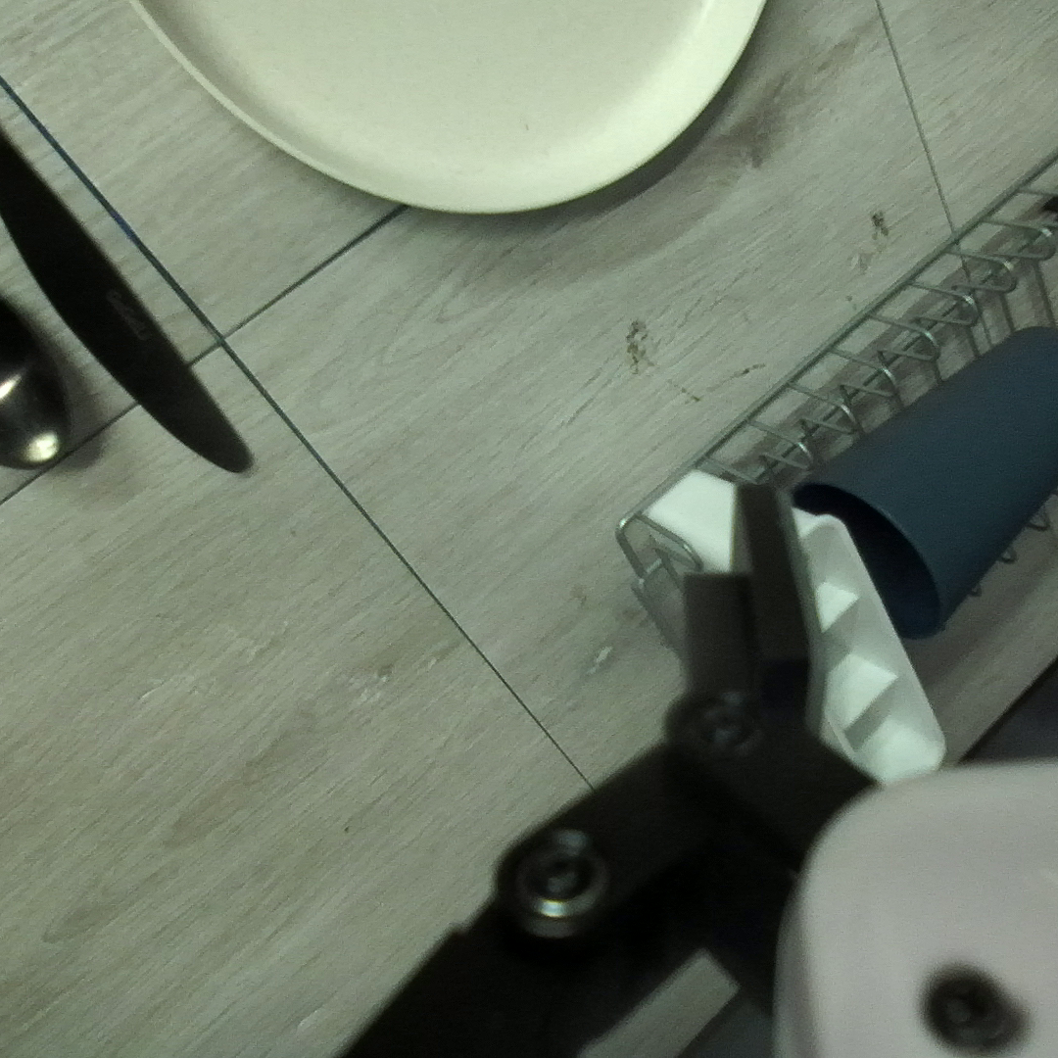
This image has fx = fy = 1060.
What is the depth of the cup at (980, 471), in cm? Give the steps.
Real span ≈ 7.3 cm
Edge pixels: (920, 398), (1025, 525)
Span in pixels = √((1025 − 920)² + (525 − 398)²) = 165 px
Depth = focal length × real span / span in pixels = 1060 × 7.3 / 165 = 46.9 cm
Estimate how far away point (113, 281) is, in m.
0.337
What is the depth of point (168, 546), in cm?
37.3
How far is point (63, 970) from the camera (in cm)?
40.1
